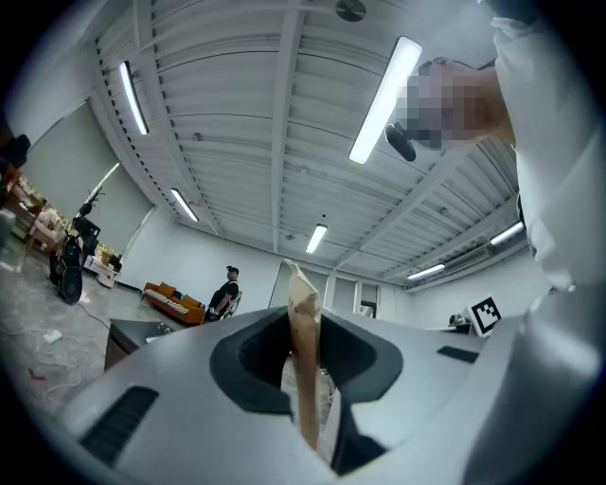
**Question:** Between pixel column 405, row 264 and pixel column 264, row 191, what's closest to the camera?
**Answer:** pixel column 264, row 191

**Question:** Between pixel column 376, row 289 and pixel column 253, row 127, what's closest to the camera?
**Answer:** pixel column 253, row 127

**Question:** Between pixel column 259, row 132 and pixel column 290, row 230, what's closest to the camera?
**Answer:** pixel column 259, row 132

